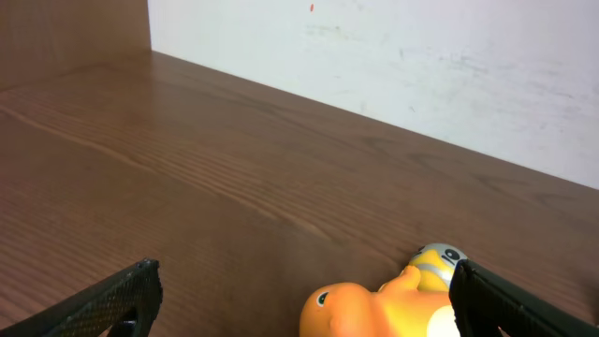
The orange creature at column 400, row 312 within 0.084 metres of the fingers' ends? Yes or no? No.
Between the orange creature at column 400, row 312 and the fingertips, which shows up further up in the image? The fingertips.
